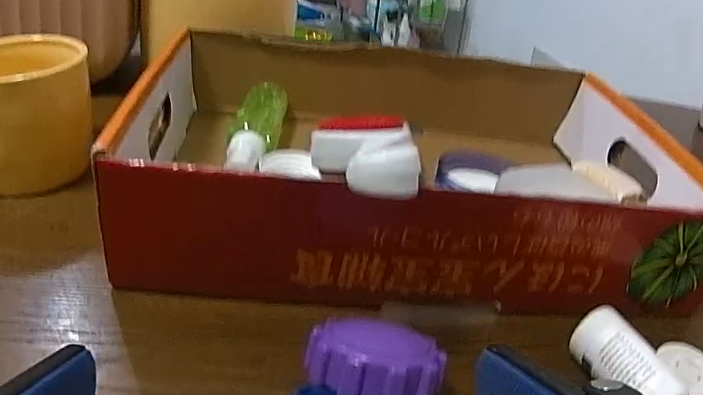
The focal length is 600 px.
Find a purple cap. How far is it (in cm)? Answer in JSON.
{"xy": [374, 361], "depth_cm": 20.7}
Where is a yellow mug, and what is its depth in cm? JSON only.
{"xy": [10, 114], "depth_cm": 31.3}
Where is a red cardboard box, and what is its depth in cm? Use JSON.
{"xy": [418, 246], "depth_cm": 25.6}
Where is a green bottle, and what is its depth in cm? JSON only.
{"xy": [261, 107], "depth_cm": 40.7}
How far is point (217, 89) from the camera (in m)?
0.454
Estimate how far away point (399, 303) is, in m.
0.276
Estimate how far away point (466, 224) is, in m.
0.249
